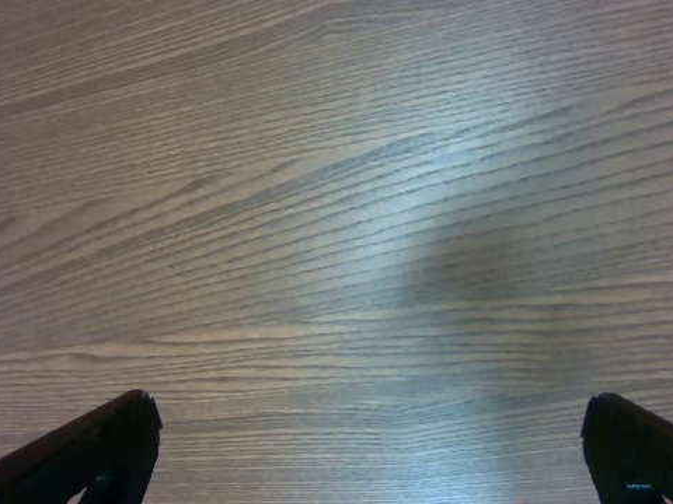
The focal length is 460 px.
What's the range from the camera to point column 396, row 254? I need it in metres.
Roughly 0.327 m from the viewpoint.

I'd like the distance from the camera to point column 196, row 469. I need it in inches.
That's 15.3 in.

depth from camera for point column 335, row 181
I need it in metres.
I'd estimate 0.332 m.

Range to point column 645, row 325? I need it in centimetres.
About 28.8 cm.

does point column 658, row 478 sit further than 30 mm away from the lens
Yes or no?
yes

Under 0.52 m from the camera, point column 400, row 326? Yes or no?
yes

